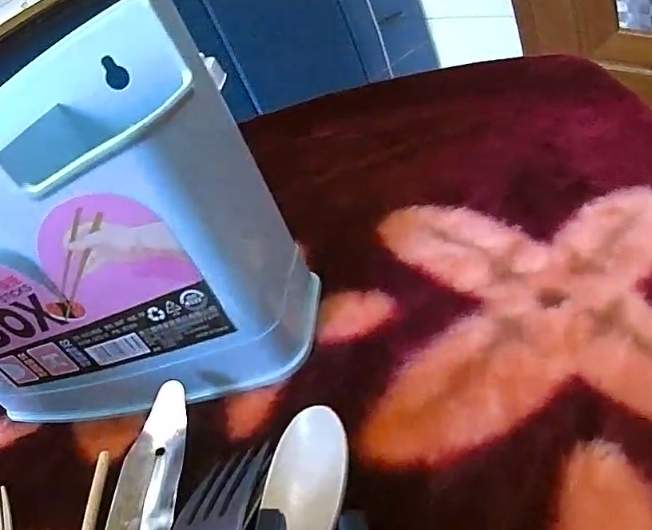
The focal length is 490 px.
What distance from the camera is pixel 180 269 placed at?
0.15m

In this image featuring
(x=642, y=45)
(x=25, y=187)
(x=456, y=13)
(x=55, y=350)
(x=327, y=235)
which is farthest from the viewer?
(x=456, y=13)

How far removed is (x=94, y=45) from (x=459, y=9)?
145.2cm

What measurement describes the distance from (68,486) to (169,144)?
140mm

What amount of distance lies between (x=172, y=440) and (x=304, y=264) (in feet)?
0.30

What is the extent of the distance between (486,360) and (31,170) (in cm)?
16.3

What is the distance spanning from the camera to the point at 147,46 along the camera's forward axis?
0.15m

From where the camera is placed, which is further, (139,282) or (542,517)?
(139,282)

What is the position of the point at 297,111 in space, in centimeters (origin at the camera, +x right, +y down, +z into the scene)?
(-2.2, -12.7, 38.9)

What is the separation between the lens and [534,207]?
0.20 meters

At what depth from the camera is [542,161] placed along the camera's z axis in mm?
231

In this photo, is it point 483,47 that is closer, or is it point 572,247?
point 572,247

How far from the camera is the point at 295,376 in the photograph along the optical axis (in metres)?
0.17

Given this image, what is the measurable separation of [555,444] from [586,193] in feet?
0.43

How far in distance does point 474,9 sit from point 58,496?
1538mm

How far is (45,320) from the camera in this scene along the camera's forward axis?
15.9cm

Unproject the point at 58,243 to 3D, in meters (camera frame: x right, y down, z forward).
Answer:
(-0.082, -0.011, 0.137)

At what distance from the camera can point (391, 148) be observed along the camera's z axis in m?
0.29

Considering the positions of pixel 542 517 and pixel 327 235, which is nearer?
pixel 542 517

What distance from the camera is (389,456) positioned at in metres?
0.13

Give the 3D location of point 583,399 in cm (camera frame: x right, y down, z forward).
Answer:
(7.7, 3.5, 12.7)

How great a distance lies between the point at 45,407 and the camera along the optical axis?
0.664ft

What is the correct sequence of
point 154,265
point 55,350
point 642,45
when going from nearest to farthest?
point 154,265 < point 55,350 < point 642,45
